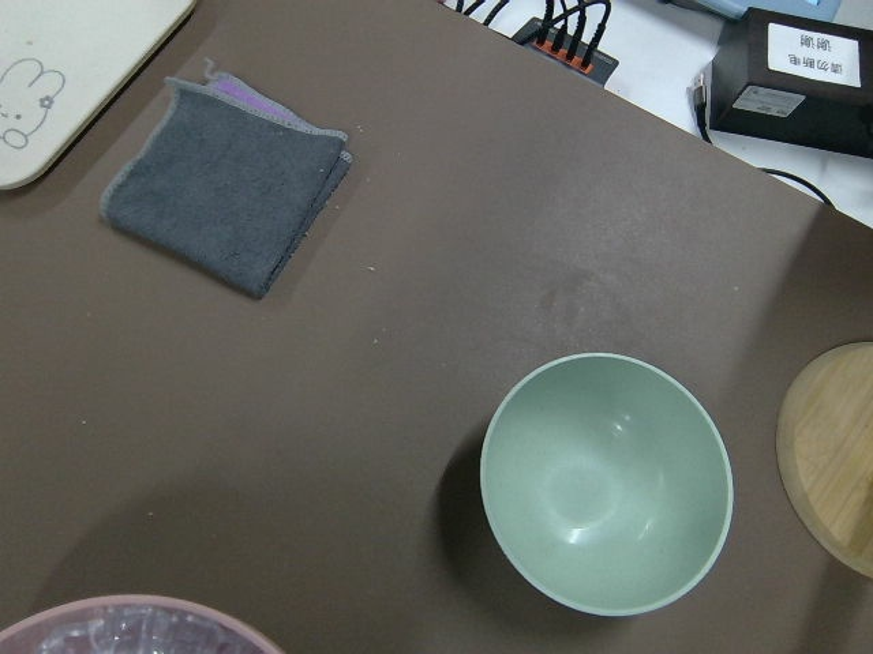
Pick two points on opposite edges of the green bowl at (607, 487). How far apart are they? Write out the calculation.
Actual size ≈ 13.4 cm
Edges: (606, 354), (606, 615)
Size in the image = 615 - 354 = 261 px
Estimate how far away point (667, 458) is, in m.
0.363
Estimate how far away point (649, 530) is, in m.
0.357
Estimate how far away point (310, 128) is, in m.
0.436
